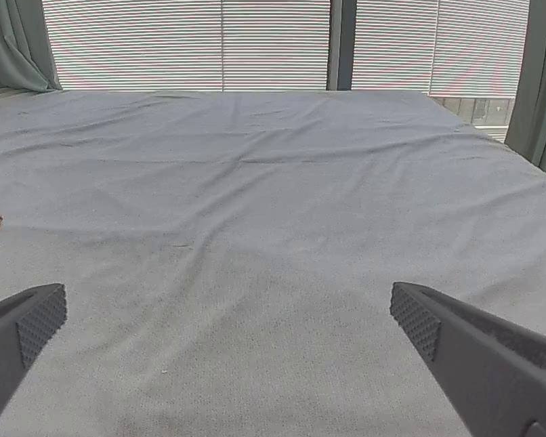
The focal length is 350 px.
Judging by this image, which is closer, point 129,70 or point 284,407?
point 284,407

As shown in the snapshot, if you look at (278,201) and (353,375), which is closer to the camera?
(353,375)

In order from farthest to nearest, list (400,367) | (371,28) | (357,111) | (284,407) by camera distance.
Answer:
(371,28) > (357,111) > (400,367) > (284,407)

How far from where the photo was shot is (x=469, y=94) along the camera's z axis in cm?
150.5

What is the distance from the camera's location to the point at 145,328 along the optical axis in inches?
16.51

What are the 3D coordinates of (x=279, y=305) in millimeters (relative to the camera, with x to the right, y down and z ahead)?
(9, 112, 464)

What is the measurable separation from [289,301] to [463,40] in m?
1.509

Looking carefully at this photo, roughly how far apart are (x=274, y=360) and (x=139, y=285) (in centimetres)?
20.8

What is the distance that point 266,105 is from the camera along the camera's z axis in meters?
1.203

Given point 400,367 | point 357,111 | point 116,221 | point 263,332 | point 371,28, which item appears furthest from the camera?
point 371,28

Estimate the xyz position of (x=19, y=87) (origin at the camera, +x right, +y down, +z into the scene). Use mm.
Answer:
(-1094, -508, 1200)

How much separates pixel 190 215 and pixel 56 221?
24.4 centimetres

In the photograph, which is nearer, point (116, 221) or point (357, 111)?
point (116, 221)

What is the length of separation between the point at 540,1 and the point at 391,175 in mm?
1289

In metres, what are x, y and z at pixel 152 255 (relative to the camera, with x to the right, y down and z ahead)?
(-0.181, 0.061, 0.527)

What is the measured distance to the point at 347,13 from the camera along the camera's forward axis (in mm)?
1251

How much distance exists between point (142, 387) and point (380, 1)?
1511 millimetres

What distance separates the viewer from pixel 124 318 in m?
0.429

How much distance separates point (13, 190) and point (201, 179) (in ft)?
1.341

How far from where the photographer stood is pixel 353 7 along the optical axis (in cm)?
124.0

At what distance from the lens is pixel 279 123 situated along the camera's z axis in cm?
103.1

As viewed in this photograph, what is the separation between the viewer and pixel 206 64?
4.656 feet

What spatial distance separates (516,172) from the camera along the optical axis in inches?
31.34
